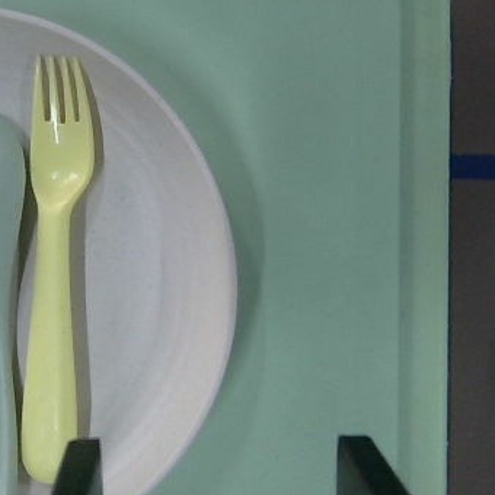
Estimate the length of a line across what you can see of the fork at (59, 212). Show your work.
Real size ≈ 15.9 cm
Opposite edges: (50, 482), (65, 58)
Apparent size = √((65 − 50)² + (482 − 58)²) = 424 px
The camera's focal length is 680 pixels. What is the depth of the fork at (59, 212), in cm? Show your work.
Distance = focal length × real size / apparent size = 680 × 15.9 / 424 = 25.5 cm
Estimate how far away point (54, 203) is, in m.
0.254
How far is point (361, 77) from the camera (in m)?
0.268
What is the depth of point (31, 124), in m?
0.262
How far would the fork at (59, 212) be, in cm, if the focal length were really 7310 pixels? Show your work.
Distance = focal length × real size / apparent size = 7310 × 15.9 / 424 = 274.1 cm
